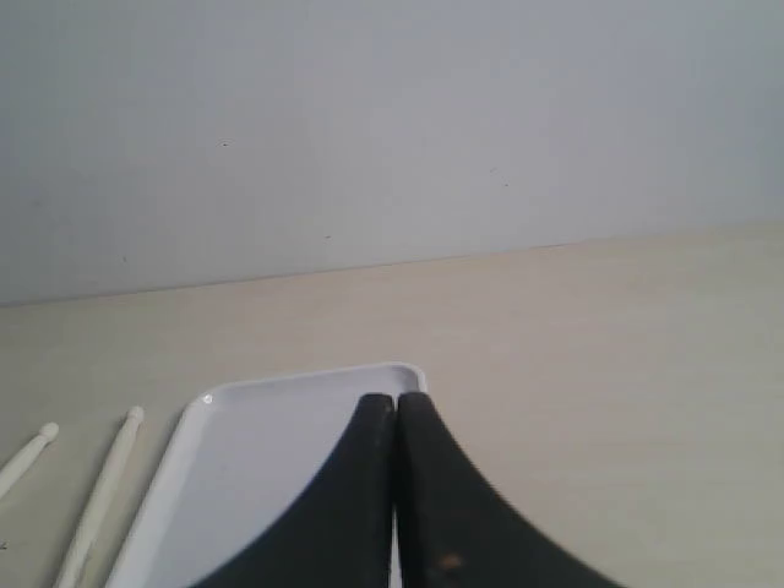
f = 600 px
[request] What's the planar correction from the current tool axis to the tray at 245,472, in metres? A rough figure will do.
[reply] Go 0.10 metres to the left and 0.20 metres down.
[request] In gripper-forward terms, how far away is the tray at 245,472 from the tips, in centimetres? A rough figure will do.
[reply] Roughly 24 centimetres.
